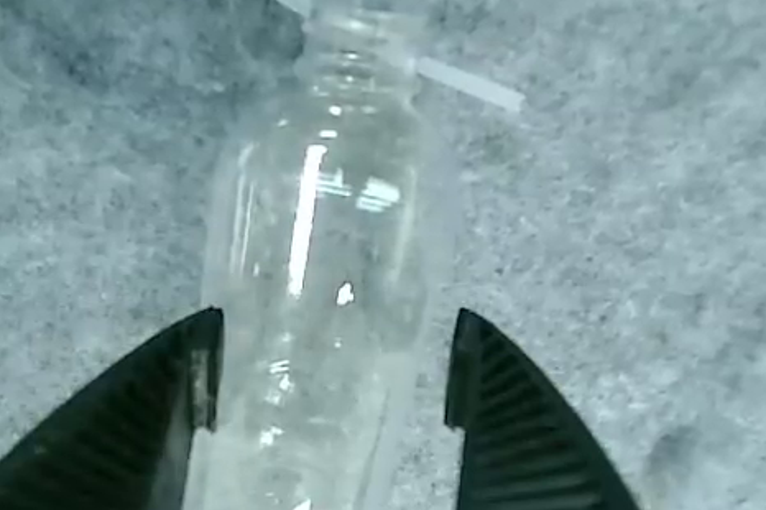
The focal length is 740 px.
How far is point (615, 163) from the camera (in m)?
0.14
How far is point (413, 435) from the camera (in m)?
0.17
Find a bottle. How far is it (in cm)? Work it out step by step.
Pixel: (314, 277)
Endpoints: (204, 283), (424, 301)
Size in the image = sqrt((424 - 204)^2 + (301 - 283)^2) = 221 px
Actual size: about 4.5 cm
Depth = focal length * actual size / size in the image = 740 * 4.5 / 221 = 15.1 cm
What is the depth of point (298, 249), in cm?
14.1
